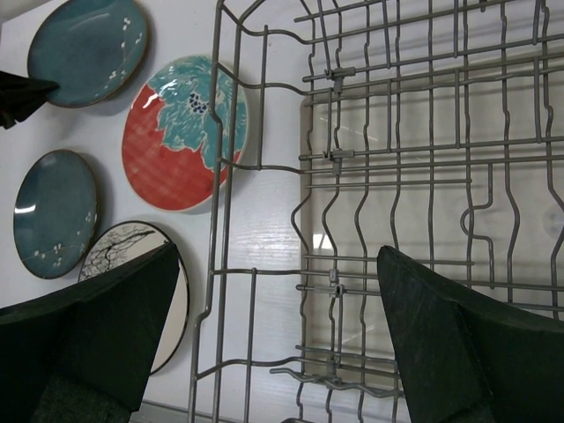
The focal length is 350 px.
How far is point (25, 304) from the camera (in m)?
0.084
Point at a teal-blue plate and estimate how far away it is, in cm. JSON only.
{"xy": [55, 211], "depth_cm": 58.0}
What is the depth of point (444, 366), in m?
0.084
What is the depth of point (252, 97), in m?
0.447
